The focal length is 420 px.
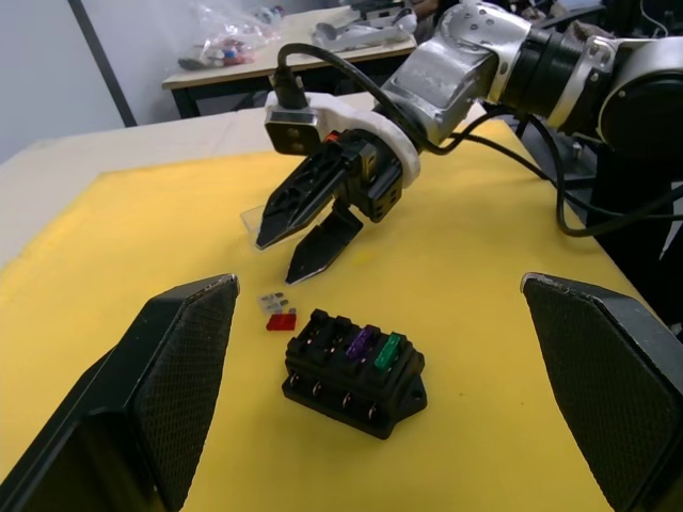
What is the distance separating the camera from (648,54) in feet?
0.821

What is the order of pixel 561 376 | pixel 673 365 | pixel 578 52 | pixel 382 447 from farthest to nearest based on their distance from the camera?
pixel 578 52
pixel 382 447
pixel 561 376
pixel 673 365

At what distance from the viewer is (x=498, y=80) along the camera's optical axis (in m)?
0.295

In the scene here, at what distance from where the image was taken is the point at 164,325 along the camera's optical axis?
0.229ft

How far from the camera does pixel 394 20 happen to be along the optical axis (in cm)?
112.0

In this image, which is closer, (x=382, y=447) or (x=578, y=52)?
(x=382, y=447)

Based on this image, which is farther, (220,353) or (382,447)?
(382,447)

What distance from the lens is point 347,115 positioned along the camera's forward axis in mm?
281

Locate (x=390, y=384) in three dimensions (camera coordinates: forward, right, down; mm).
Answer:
(195, 23, 60)

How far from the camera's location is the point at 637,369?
0.063 m

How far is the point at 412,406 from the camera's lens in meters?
0.203

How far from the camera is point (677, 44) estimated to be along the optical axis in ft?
0.809

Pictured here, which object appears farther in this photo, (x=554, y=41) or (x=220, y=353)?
(x=554, y=41)

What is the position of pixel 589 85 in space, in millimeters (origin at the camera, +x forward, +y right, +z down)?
(271, 163, -111)

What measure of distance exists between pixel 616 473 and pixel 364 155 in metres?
0.225

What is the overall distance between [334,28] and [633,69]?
41.26 inches

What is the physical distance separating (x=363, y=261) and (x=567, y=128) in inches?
6.85

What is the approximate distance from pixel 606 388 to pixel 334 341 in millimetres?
159

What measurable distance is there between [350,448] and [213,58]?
126.0cm

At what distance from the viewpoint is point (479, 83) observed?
28.9 cm

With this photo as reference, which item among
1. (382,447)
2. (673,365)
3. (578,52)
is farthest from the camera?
(578,52)

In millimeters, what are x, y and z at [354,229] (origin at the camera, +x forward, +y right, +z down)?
(318, 10, -19)

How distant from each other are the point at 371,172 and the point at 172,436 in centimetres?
23.1
